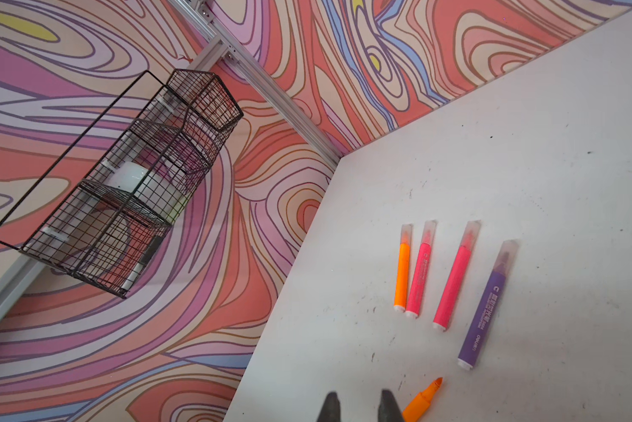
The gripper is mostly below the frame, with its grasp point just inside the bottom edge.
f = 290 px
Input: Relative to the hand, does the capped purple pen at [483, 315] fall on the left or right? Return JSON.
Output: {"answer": "right"}
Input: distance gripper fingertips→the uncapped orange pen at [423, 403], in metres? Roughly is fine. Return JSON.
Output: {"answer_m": 0.23}
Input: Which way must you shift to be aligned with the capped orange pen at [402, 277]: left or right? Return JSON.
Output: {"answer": "right"}
